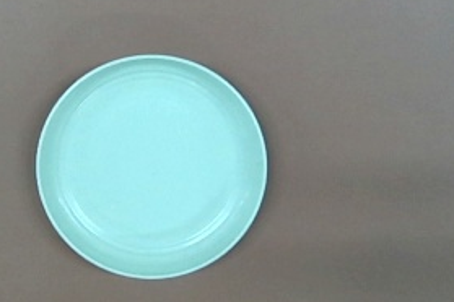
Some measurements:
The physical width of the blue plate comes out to twenty centimetres.
